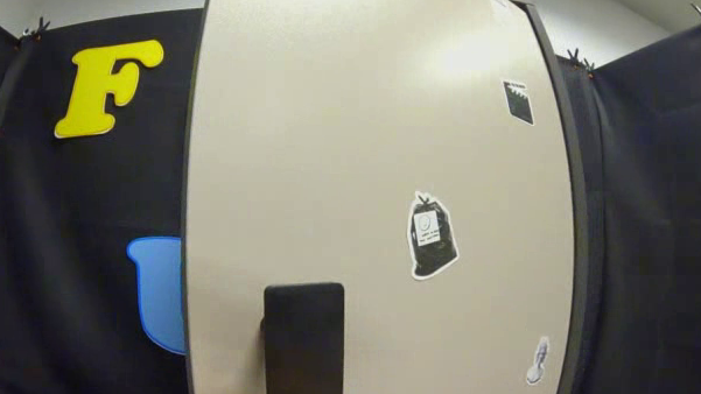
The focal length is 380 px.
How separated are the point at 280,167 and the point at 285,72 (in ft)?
0.20

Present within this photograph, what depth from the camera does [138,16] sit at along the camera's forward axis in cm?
79.5

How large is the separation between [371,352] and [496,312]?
0.393 ft

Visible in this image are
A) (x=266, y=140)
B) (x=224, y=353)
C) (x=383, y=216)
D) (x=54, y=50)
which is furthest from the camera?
(x=54, y=50)

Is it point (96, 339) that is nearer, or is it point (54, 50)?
point (96, 339)

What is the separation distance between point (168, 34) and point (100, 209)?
52.9cm

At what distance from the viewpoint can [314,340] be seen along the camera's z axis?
5.19 inches

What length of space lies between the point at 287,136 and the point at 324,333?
11.0 cm

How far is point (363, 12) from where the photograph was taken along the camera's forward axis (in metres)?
0.23

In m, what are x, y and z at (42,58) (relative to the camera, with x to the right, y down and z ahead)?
(-0.831, -0.483, 0.715)

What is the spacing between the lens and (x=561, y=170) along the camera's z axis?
0.33 m

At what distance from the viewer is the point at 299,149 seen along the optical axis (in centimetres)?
18.9

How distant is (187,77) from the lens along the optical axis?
30.60 inches

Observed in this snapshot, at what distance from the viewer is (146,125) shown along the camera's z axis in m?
0.73

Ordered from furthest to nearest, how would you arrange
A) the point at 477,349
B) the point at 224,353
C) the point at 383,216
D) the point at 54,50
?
the point at 54,50
the point at 477,349
the point at 383,216
the point at 224,353

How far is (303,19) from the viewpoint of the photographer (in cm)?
20.6

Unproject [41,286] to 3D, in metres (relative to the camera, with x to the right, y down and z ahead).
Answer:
(-0.690, 0.208, 0.603)

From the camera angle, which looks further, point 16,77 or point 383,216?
point 16,77

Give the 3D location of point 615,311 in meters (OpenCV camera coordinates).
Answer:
(0.833, 0.361, 0.892)

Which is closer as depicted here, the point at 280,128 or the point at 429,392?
the point at 280,128

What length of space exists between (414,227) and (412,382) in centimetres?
11.1

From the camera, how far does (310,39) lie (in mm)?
205

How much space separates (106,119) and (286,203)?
2.577ft
